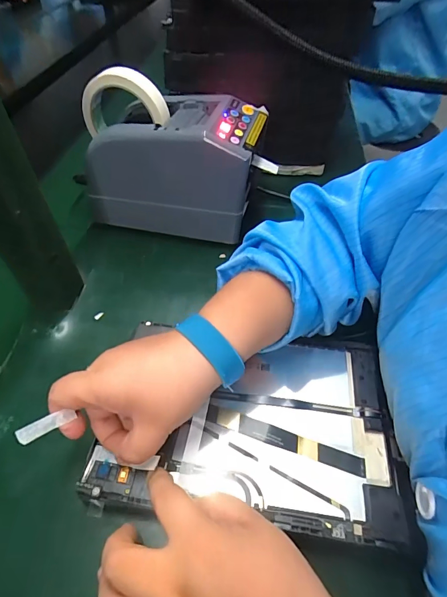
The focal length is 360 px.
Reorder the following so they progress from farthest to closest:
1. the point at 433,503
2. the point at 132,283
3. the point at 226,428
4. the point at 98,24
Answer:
the point at 98,24 → the point at 132,283 → the point at 226,428 → the point at 433,503

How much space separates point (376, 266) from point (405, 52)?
112.3cm

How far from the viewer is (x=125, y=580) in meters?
0.187

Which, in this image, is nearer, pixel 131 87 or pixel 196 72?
pixel 131 87

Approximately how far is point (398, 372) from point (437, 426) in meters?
0.045

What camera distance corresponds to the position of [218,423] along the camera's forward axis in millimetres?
276

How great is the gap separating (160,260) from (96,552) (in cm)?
29.0

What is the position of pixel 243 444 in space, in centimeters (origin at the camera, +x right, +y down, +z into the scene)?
(1.5, 10.9, 26.5)

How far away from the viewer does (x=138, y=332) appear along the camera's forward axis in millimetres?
335

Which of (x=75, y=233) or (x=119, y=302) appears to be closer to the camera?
(x=119, y=302)

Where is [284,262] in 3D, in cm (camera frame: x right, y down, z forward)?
(4.6, -2.8, 27.1)

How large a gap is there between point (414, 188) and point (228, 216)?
0.689 feet

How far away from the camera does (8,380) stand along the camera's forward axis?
321 millimetres

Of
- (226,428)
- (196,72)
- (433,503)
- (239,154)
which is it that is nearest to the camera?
(433,503)

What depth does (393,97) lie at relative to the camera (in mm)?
1119

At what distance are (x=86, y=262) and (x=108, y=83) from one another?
0.644 ft

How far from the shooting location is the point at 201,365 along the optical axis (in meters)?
0.231

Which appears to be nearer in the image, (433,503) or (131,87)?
(433,503)

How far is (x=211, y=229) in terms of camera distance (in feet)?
1.401

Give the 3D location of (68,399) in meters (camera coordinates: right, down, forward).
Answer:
(-0.098, 0.064, 0.227)

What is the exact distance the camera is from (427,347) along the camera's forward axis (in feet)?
0.696

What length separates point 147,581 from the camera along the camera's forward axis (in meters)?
0.184

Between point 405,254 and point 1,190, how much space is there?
0.974ft
